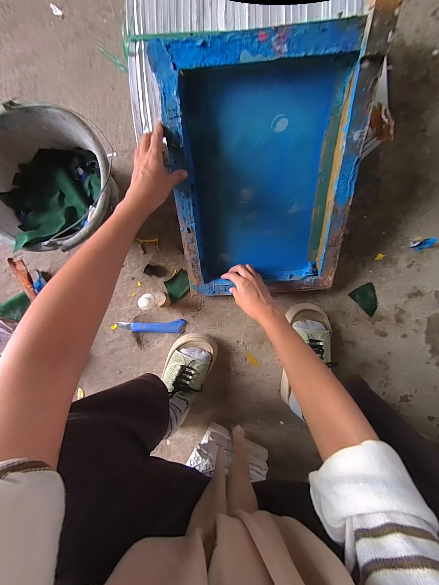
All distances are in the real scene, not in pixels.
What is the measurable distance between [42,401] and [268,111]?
0.457 meters

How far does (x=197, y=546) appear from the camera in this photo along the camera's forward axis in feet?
0.622

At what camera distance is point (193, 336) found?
1.749 ft

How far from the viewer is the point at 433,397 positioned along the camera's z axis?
20.81 inches

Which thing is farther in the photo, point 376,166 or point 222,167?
point 376,166

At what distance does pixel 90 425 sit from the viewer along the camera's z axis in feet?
0.980

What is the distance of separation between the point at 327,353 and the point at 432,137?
1.686 feet

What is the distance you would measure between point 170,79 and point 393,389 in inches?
28.99

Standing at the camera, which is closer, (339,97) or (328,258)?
(339,97)

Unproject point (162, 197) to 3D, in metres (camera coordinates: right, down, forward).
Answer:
(-0.083, -0.138, 0.339)

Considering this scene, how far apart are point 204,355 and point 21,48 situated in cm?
82.0

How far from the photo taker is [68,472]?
0.269 metres

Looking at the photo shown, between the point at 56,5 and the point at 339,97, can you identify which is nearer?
the point at 339,97

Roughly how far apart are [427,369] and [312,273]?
1.158 ft

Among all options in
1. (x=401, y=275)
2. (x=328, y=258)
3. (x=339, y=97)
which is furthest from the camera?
(x=401, y=275)

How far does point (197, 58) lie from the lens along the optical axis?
12.24 inches

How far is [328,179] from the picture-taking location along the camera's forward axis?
0.410m

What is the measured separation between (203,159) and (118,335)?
0.443 m

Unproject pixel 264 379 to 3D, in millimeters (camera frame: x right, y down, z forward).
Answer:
(110, 211, 559)

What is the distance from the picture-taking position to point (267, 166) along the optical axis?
404 millimetres

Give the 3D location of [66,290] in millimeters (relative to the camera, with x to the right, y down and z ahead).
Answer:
(-138, -2, 209)

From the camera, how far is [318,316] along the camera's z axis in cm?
49.9

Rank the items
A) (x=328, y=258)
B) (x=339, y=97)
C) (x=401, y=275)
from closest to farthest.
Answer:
(x=339, y=97), (x=328, y=258), (x=401, y=275)
